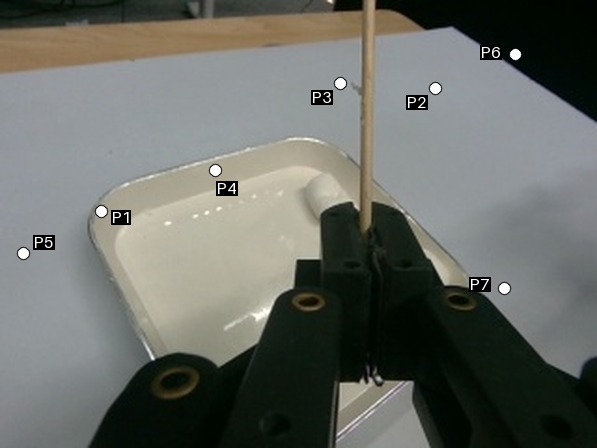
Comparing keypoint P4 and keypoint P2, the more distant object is keypoint P2.
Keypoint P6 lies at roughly 0.698 m from the camera.
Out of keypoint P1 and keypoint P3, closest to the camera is keypoint P1.
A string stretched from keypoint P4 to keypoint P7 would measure 0.181 m.
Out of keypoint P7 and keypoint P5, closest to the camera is keypoint P5.
